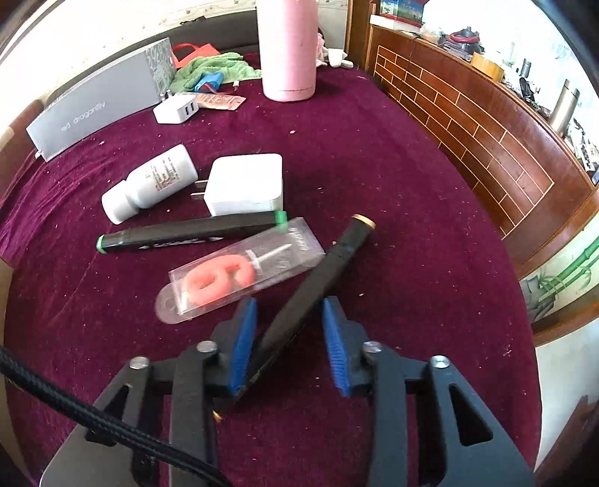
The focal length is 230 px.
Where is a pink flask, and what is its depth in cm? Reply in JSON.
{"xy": [288, 49], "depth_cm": 18.4}
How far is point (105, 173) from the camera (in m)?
0.195
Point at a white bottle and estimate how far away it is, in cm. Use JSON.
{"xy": [150, 184], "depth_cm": 14.5}
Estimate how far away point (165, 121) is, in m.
0.229
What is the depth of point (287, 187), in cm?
17.1
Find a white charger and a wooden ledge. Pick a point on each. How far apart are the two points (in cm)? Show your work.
White charger: at (245, 185), depth ~ 14.4 cm
Wooden ledge: at (468, 124), depth ~ 47.9 cm
Difference across the image ~ 68.8 cm
Depth difference = 47.9 - 14.4 = 33.5 cm
Straight-line distance = sqrt(difference across the image**2 + depth difference**2) = sqrt(68.8**2 + 33.5**2) = 76.5 cm
